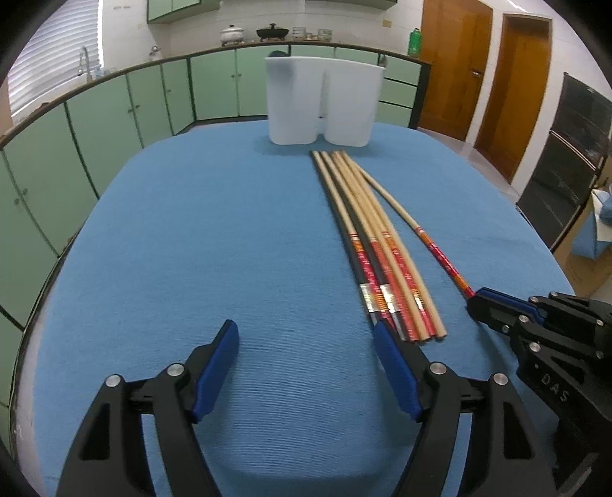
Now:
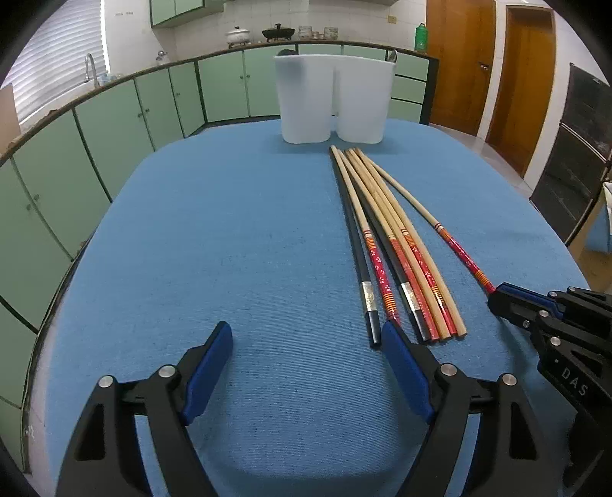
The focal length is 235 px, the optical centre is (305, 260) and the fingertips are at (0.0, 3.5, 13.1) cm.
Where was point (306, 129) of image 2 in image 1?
[293, 131]
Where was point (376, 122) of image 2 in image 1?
[363, 125]
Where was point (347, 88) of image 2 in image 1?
[336, 91]
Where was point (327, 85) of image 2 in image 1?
[316, 88]
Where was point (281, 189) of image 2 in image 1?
[267, 190]
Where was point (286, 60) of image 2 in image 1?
[276, 61]
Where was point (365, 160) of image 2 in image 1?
[350, 163]
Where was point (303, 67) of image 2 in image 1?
[293, 69]
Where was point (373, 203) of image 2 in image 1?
[356, 206]
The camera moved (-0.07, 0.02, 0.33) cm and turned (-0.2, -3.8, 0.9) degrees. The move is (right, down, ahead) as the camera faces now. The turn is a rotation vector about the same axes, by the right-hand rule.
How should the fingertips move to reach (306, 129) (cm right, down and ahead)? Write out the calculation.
In image 1: (293, 131)
Lens distortion: too large to triangulate
Estimated depth ~ 26.5 cm
Right of the camera ~ 0.1 cm
Down from the camera ~ -16.5 cm
Offset = (right, down, depth) - fingertips = (0.1, -16.5, 26.5) - (0.0, 3.5, 13.1) = (0.1, -20.0, 13.4) cm
Between the fingers? no
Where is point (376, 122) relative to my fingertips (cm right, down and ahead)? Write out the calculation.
In image 1: (363, 125)
Lens distortion: too large to triangulate
Estimated depth ~ 26.0 cm
Right of the camera ~ 9.4 cm
Down from the camera ~ -18.1 cm
Offset = (right, down, depth) - fingertips = (9.4, -18.1, 26.0) - (0.0, 3.5, 13.1) = (9.4, -21.6, 12.9) cm
Between the fingers? no
